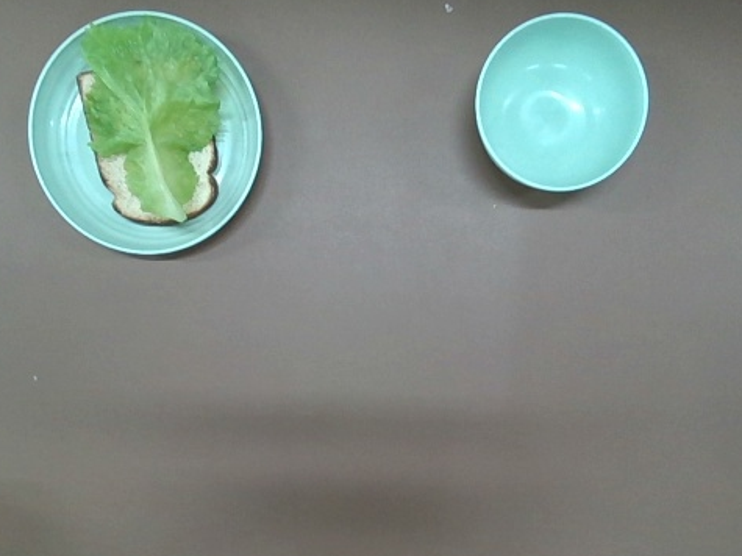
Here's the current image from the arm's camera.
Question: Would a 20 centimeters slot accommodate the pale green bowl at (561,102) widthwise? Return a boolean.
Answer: True

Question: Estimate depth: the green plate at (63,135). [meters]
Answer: 0.517 meters.

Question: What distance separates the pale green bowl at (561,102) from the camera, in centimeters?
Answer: 51.0 centimeters.

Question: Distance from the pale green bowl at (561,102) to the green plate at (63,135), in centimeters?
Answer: 42.7 centimeters.

